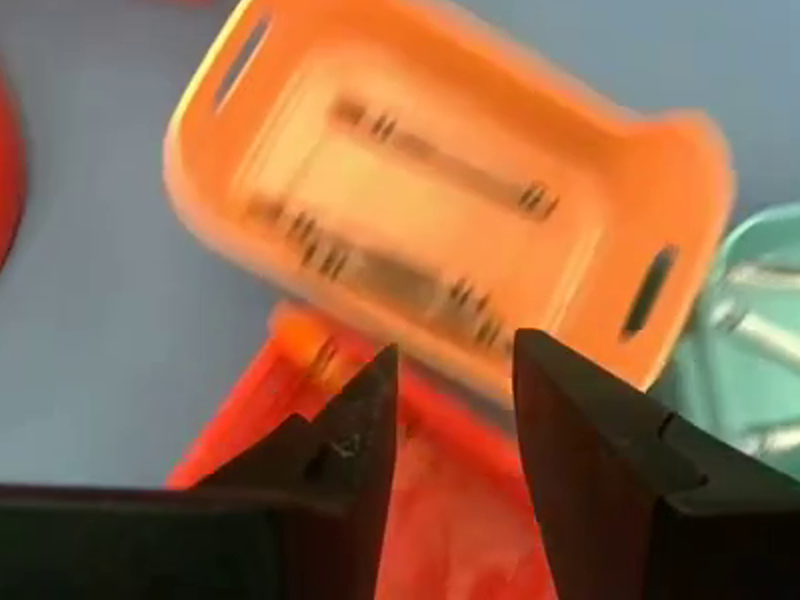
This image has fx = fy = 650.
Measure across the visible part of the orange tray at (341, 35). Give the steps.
True size ≈ 15.7 cm
Edges: (220, 36), (683, 319)
Size in pixels = sqrt((683 - 220)^2 + (319 - 36)^2) = 543 px
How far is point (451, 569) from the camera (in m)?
0.23
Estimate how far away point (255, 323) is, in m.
0.23
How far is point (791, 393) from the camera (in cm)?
25.6
